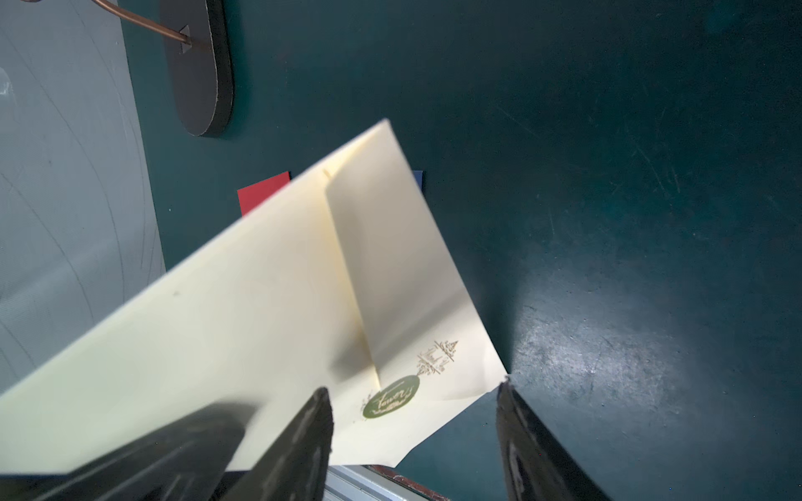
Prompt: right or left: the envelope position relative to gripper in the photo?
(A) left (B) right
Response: A

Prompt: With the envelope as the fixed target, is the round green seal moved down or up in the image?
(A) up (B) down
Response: A

